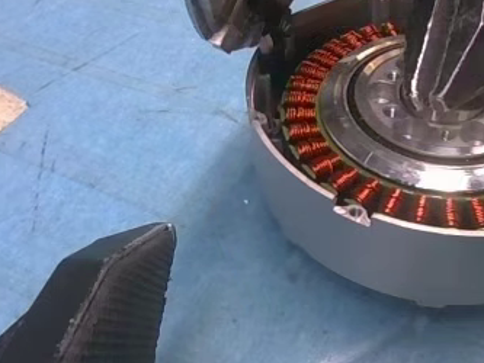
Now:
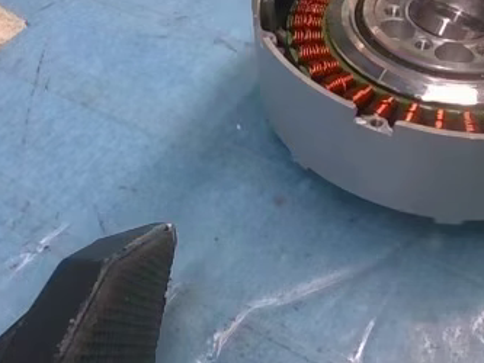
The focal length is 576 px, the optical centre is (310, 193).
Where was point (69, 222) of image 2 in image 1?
hidden
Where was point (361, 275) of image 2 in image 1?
[378, 349]
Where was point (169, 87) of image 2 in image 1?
[173, 163]
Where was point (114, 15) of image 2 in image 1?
[112, 90]
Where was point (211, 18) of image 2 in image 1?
[208, 87]
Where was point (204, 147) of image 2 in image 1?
[213, 224]
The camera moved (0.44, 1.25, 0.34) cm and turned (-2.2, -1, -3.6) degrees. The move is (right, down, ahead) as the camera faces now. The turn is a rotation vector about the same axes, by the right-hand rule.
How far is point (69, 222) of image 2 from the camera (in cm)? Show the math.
In image 1: hidden, so can't triangulate
Estimated depth ≈ 12.9 cm
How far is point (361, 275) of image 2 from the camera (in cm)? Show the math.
In image 1: (378, 349)
Lens distortion: small
Corrected for the turn = (378, 349) rotated by (2.2, 1, 3.6) degrees = (378, 330)
Parallax in y = 330 - 275 = 55 px
Pixels from centre = 330 - 193 = 137 px
Depth = (focal length × move down - pixels from centre × move ahead) / parallax = (576 × 1.25 - 137 × 0.34) / 55 = (720 - 46.58) / 55 = 673.42 / 55 = 12.2 cm
